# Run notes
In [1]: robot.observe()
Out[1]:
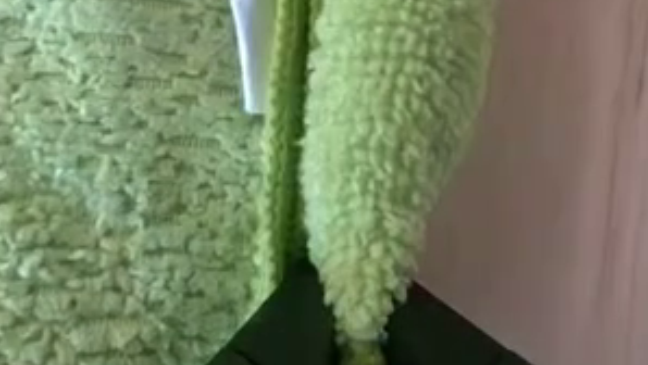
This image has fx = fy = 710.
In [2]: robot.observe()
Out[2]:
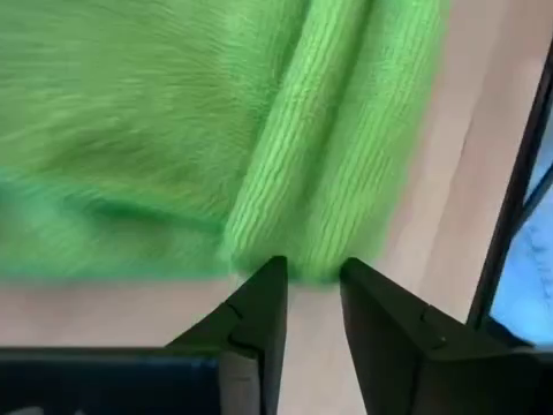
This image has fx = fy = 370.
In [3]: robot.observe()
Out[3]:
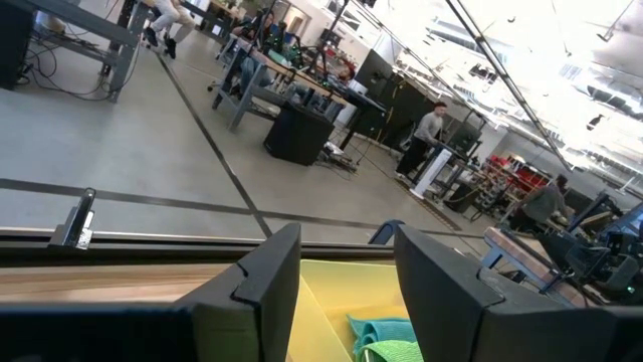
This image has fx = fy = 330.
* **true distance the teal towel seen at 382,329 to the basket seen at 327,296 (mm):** 69
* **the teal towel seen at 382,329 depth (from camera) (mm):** 351
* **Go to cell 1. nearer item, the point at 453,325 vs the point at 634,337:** point at 453,325
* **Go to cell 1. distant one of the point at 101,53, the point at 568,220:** point at 568,220
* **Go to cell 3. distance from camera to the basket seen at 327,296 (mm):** 360
